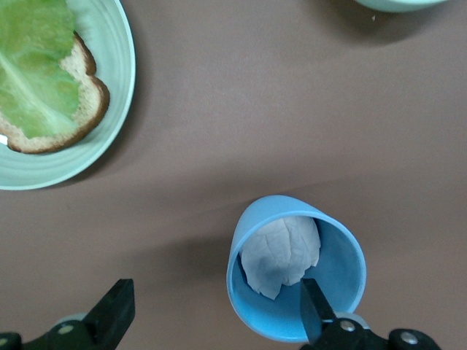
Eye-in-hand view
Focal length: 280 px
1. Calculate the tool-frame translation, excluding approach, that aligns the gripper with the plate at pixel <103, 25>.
3.8 inches to the left, 7.0 inches up
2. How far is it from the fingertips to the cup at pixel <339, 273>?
3.3 inches
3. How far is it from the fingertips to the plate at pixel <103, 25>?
8.5 inches
